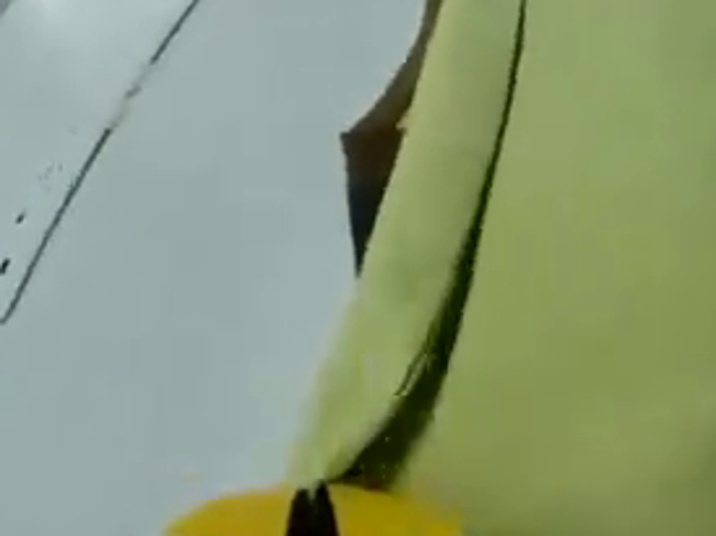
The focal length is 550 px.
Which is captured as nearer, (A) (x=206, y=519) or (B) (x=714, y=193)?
(A) (x=206, y=519)

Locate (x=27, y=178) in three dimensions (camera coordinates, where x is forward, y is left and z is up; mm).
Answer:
(319, 221, 61)

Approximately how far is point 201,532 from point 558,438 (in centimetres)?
8.0

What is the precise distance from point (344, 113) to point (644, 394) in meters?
0.153

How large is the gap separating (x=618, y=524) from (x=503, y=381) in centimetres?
4.5

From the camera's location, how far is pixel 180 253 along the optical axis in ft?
0.701

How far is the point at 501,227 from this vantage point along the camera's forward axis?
14.9cm

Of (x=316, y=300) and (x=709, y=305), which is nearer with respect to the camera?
(x=709, y=305)

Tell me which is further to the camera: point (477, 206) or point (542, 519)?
point (477, 206)

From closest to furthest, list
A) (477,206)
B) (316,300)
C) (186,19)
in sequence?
(477,206) < (316,300) < (186,19)

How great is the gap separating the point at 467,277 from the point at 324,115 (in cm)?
10.4

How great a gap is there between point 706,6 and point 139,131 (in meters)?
0.279

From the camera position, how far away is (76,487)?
0.581 feet

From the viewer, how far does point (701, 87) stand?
141 millimetres

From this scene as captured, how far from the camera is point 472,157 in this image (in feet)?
0.525

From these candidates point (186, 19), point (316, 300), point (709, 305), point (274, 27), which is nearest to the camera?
point (709, 305)

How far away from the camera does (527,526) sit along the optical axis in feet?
0.362

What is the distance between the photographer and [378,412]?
131mm

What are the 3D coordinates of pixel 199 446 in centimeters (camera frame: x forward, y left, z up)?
(16.6, 5.0, -5.8)

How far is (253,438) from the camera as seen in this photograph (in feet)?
0.524

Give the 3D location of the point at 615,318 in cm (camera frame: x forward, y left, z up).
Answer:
(12.4, -6.3, -1.2)

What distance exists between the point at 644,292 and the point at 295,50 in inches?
7.79

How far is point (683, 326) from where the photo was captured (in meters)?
0.116
